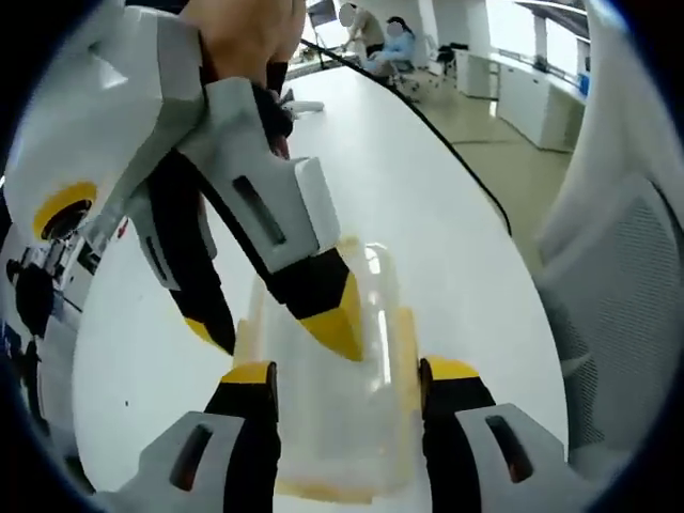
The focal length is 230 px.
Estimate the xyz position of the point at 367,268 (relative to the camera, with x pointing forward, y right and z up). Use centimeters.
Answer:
(23.4, 2.0, -1.1)

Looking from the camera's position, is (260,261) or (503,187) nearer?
(260,261)

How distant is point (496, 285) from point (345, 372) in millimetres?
170

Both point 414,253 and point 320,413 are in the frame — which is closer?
point 320,413

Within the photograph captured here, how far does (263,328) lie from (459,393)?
0.670 ft

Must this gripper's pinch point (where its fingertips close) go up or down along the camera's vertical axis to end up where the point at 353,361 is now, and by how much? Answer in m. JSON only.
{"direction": "down", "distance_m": 0.041}

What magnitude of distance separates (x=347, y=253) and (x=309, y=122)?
46.3 cm

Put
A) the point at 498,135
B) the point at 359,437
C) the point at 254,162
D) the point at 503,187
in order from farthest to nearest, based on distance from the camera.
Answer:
1. the point at 498,135
2. the point at 503,187
3. the point at 359,437
4. the point at 254,162

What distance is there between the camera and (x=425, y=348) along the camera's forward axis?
0.589 ft

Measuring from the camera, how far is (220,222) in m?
0.34

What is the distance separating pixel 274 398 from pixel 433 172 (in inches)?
13.19

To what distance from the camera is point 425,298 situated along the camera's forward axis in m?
0.21

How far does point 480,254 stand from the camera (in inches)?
8.58

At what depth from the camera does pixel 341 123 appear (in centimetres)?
47.4

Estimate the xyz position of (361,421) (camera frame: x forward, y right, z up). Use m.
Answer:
(0.154, 0.012, -0.137)

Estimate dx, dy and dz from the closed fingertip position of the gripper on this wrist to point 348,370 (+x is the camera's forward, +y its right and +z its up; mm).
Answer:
(58, 4, -48)

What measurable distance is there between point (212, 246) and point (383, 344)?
15.7 cm

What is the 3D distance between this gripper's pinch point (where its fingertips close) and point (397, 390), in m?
0.08

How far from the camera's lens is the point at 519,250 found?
3.504ft

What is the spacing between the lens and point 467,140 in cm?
174.6

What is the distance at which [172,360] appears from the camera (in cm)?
21.3

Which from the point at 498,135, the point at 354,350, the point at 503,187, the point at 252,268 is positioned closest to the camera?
the point at 354,350

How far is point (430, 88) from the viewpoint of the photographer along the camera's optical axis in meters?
2.85

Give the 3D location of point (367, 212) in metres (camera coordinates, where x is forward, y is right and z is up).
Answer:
(0.284, 0.024, 0.058)

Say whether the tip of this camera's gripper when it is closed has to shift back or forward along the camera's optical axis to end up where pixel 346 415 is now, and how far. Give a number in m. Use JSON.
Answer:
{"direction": "forward", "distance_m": 0.035}

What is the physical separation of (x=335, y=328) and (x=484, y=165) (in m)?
1.99

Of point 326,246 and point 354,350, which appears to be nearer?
point 326,246
